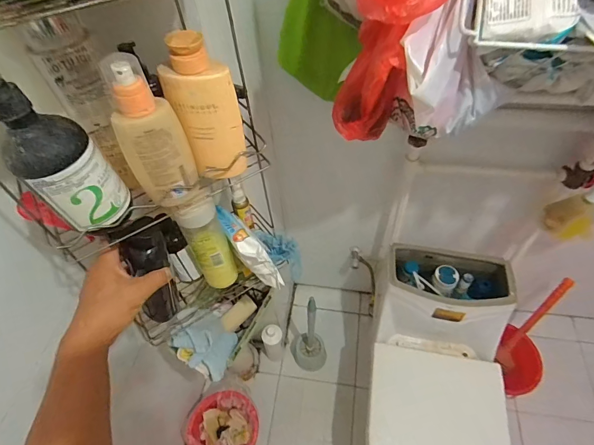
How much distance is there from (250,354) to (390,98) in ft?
4.126

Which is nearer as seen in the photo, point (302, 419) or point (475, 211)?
point (475, 211)

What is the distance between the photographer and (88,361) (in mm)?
366

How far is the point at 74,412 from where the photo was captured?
0.338m

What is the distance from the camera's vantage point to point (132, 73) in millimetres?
322

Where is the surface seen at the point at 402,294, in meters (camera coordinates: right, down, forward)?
(0.303, 0.208, 0.993)

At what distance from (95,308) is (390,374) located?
0.857m

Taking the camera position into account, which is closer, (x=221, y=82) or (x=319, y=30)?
(x=221, y=82)

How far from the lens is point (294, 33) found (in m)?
0.661

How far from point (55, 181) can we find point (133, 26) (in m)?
0.278

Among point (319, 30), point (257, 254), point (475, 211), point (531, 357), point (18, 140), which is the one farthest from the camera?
point (531, 357)

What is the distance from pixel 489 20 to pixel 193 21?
1.162ft

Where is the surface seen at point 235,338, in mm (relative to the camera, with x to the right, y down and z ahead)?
(-141, 269, 809)

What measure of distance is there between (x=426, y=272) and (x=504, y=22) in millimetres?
821

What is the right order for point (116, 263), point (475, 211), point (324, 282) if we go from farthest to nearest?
point (324, 282), point (475, 211), point (116, 263)

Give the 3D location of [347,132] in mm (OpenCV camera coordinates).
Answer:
(74, -131, 509)

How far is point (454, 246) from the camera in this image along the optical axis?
1229mm

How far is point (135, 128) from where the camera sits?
0.344 meters

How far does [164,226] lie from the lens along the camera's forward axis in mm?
556

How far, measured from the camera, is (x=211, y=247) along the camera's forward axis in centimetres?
53.9

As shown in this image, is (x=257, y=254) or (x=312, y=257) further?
(x=312, y=257)

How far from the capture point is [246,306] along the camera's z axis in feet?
2.924

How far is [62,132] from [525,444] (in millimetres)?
1715
